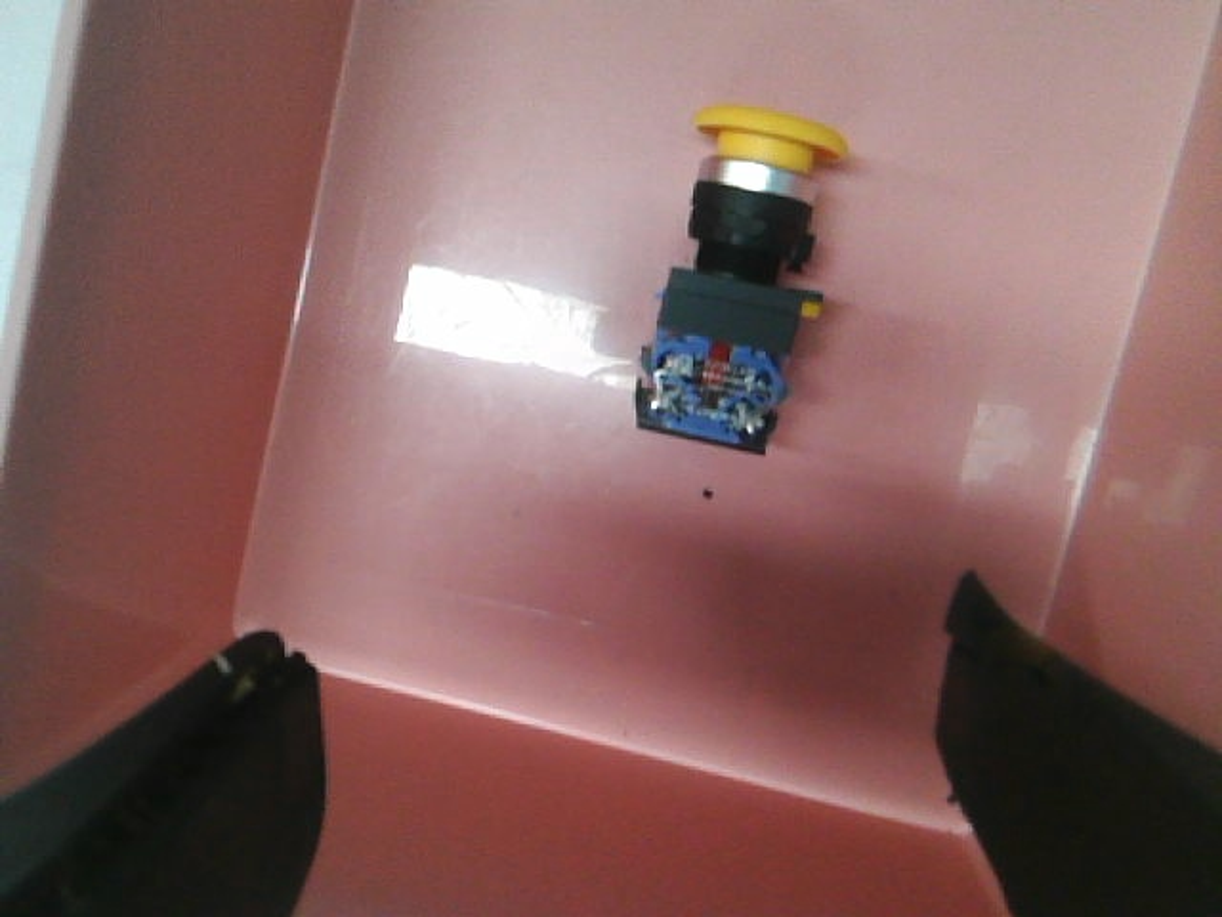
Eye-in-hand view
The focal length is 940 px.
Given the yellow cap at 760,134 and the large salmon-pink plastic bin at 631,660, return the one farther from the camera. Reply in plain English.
Of the two, the yellow cap at 760,134 and the large salmon-pink plastic bin at 631,660, the farther is the large salmon-pink plastic bin.
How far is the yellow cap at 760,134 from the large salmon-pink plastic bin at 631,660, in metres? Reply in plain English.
Between the yellow cap at 760,134 and the large salmon-pink plastic bin at 631,660, the distance is 0.141 metres.
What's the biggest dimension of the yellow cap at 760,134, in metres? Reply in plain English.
The physical length of the yellow cap at 760,134 comes to roughly 0.035 metres.
